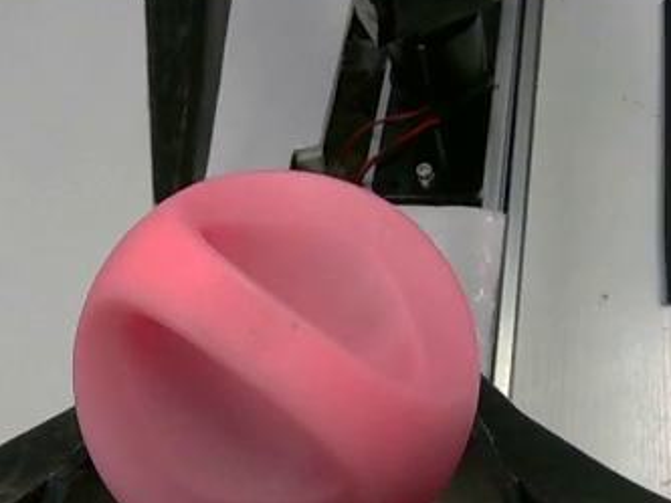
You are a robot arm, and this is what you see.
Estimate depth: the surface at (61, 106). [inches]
Roughly 25.2 in.
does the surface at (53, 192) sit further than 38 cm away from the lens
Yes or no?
Yes.
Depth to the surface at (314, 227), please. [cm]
Roughly 8.3 cm.
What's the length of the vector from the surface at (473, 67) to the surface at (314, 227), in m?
Roughly 0.448 m.
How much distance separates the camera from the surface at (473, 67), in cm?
Roughly 50.6 cm.
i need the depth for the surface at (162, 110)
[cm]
Roughly 12.1 cm.
